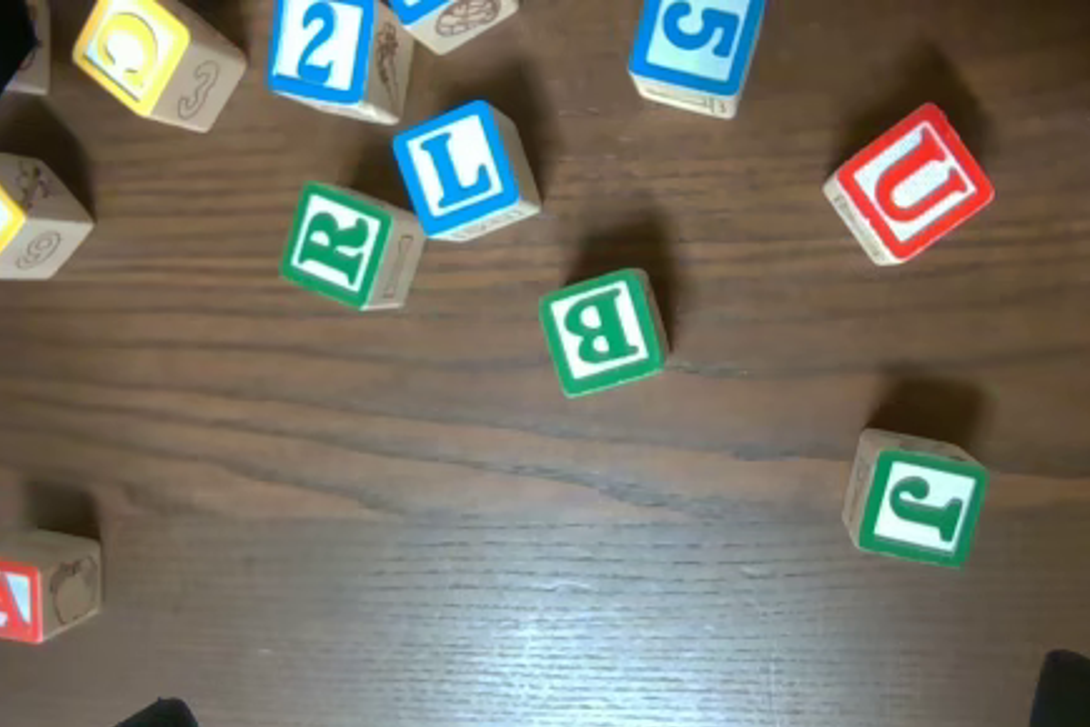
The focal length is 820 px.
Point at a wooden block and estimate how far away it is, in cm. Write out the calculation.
Pixel: (33, 577)
Edges: (33, 532), (33, 643)
Size in the image = 643 - 532 = 111 px
Actual size ≈ 4.1 cm
Depth = focal length · actual size / size in the image = 820 · 4.1 / 111 = 30.3 cm
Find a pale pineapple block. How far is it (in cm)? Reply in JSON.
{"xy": [11, 226], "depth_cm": 25.3}
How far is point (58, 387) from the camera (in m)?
0.297
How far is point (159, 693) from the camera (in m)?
0.317
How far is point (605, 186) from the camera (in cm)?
25.2
